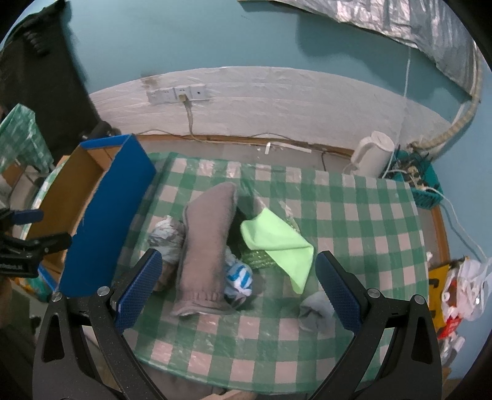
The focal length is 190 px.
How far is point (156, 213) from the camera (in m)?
0.333
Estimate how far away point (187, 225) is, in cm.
29.6
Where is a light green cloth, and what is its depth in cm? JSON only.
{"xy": [277, 240], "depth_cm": 29.1}
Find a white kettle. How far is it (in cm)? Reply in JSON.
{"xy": [374, 154], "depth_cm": 61.2}
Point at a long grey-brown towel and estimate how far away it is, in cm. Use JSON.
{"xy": [209, 243], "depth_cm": 23.3}
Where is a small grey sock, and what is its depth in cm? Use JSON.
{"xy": [317, 311], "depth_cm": 21.3}
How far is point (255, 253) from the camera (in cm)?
28.7
